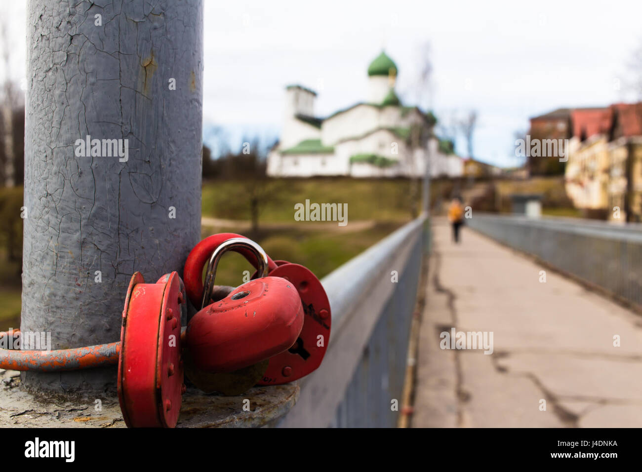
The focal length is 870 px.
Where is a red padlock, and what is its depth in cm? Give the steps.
Pixel: (151, 354)
Endpoints: (148, 427), (153, 284)
Size in the image = sqrt((153 - 148)^2 + (427 - 284)^2) = 143 px
Physical size: about 6.2 cm
Depth = focal length * physical size / size in the image = 870 * 6.2 / 143 = 37.7 cm
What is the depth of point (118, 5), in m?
0.398
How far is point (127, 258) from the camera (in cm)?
40.2
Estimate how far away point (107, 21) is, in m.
0.397
